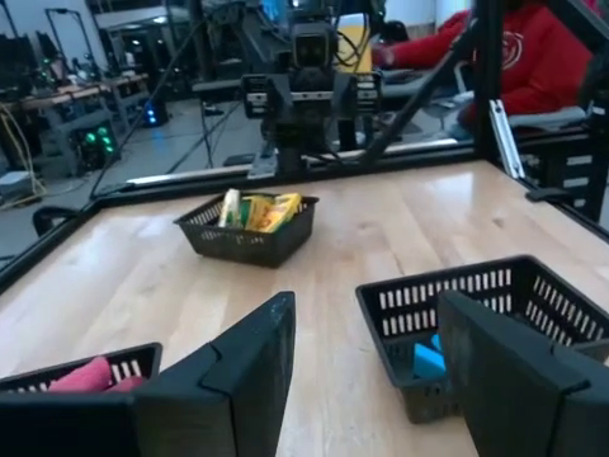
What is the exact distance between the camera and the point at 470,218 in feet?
1.769

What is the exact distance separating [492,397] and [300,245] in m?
0.463

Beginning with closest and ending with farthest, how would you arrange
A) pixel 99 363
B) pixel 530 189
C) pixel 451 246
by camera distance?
pixel 99 363
pixel 451 246
pixel 530 189

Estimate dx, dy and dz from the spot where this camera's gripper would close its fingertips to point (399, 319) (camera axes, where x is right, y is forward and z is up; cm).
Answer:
(6.5, 23.7, -5.7)

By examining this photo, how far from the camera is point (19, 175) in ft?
15.083

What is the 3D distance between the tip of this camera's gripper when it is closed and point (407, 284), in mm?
242

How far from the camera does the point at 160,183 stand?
841 millimetres

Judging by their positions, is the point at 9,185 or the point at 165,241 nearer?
the point at 165,241

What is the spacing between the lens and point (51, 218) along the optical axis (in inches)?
28.56

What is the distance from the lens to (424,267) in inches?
17.65

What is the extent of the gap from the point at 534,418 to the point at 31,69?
17.731 ft

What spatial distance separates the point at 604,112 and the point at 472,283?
61.4cm

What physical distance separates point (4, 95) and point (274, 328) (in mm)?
5157

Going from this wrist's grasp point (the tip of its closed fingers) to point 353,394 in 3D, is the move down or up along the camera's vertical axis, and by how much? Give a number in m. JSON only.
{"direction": "down", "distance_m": 0.105}

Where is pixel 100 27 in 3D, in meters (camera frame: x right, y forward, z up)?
(-2.183, 4.520, 2.161)

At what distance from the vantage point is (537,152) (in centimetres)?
75.7

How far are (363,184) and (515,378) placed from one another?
663 millimetres

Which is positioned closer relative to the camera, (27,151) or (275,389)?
(275,389)

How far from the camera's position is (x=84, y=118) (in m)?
4.685

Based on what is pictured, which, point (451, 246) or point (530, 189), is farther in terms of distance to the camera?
point (530, 189)

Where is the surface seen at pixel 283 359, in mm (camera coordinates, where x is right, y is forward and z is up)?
(-4, 89, -29)

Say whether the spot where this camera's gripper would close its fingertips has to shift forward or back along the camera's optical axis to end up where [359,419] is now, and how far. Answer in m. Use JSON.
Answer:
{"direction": "forward", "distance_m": 0.177}

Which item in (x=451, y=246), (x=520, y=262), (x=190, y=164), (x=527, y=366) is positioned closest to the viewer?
(x=527, y=366)

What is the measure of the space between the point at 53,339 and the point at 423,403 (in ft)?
1.242

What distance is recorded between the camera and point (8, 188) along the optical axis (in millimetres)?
4400

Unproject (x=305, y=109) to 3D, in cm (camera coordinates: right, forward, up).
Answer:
(0.2, 55.4, 15.9)

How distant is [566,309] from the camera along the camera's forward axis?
286mm
